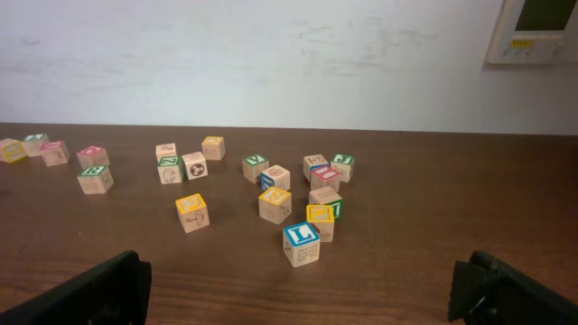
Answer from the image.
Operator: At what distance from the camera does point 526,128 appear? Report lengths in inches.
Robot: 23.3 in
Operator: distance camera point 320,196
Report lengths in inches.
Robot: 14.3 in
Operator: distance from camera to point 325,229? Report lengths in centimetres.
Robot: 33.1 cm
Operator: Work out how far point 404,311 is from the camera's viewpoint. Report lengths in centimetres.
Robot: 26.2 cm
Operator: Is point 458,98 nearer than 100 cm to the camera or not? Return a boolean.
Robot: true
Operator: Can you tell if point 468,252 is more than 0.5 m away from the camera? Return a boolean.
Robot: false
